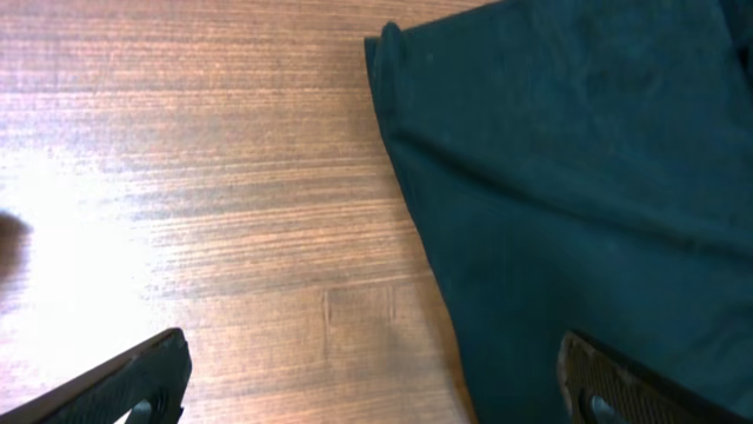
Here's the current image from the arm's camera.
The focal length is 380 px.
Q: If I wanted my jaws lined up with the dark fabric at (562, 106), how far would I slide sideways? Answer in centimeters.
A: 12 cm right
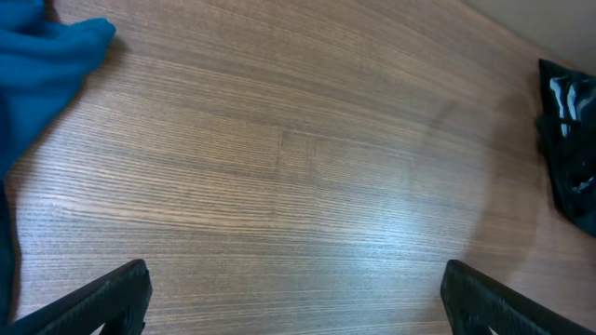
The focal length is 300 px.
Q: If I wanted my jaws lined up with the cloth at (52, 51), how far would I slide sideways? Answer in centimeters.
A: 16 cm left
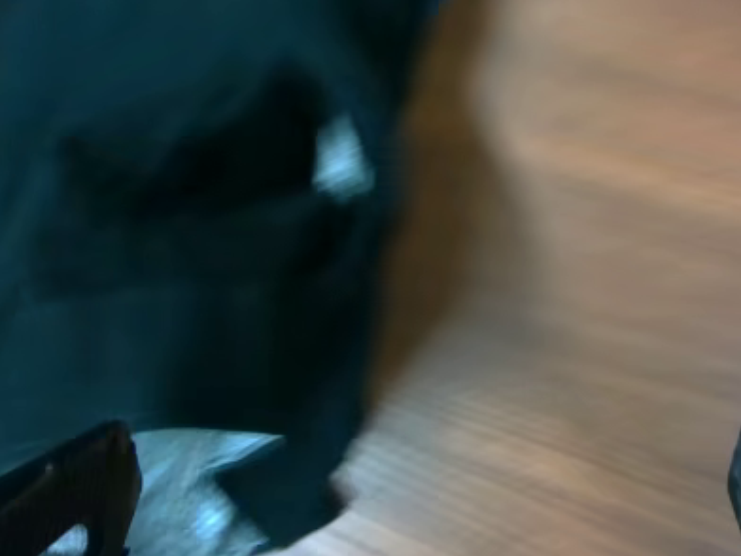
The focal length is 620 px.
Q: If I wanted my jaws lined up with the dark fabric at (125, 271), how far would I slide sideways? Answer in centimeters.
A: 14 cm left
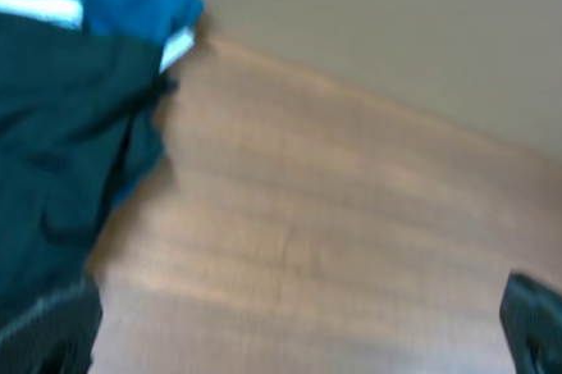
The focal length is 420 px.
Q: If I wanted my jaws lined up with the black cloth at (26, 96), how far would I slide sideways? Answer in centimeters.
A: 24 cm left
